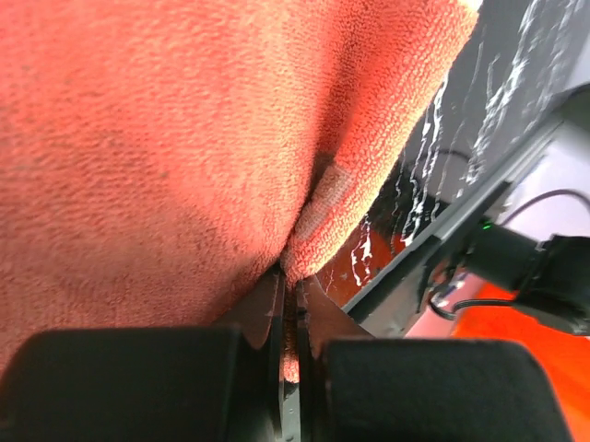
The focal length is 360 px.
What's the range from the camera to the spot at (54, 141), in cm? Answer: 7.2cm
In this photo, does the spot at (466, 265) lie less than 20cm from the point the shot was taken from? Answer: no
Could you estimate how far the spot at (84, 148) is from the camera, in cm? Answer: 7.6cm
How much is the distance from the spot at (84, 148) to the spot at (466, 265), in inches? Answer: 15.7in
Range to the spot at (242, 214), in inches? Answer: 4.4in
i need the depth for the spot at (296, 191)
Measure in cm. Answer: 12.5cm
